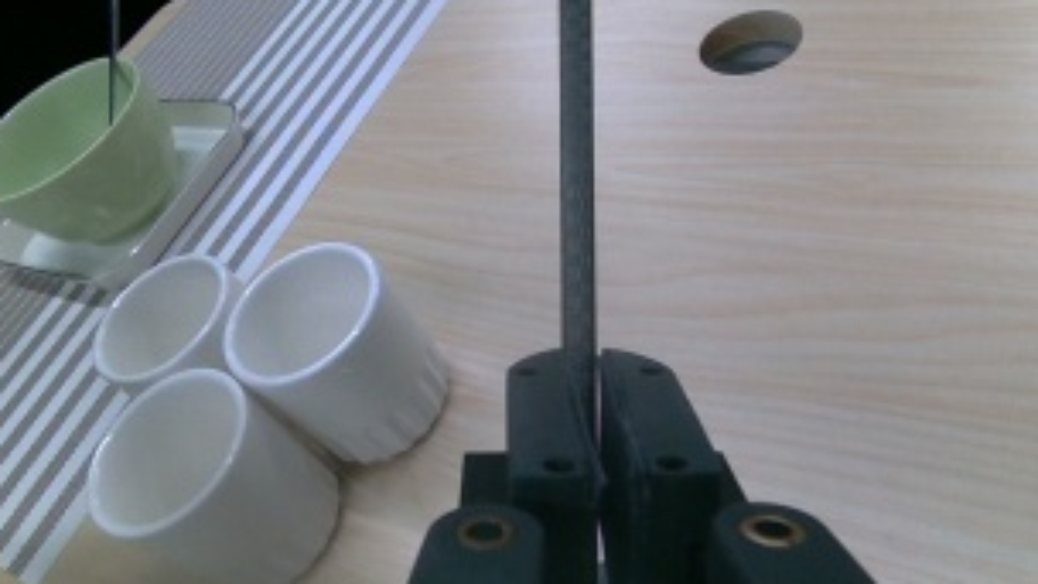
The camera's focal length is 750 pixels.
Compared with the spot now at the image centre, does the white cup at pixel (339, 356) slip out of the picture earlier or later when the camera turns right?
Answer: earlier
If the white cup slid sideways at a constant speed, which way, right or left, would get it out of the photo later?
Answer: right
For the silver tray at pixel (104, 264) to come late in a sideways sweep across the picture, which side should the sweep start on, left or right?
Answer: right
